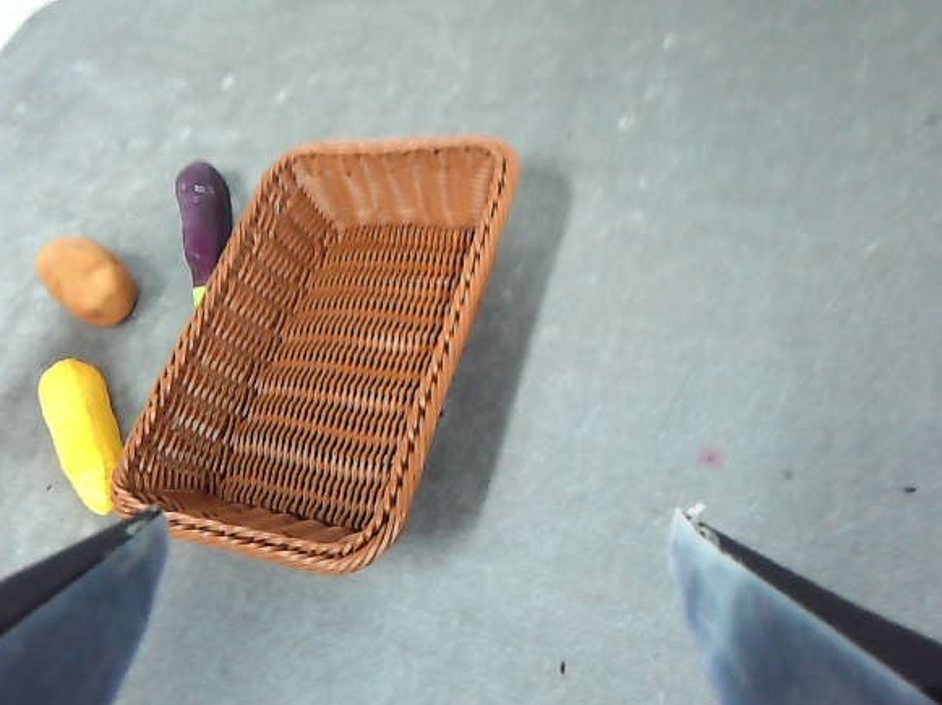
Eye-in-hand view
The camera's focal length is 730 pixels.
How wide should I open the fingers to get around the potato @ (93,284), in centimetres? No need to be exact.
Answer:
5 cm
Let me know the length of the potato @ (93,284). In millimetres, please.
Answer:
81 mm
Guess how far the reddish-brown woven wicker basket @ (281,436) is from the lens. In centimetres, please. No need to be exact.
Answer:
46 cm
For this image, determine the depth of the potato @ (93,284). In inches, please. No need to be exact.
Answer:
22 in
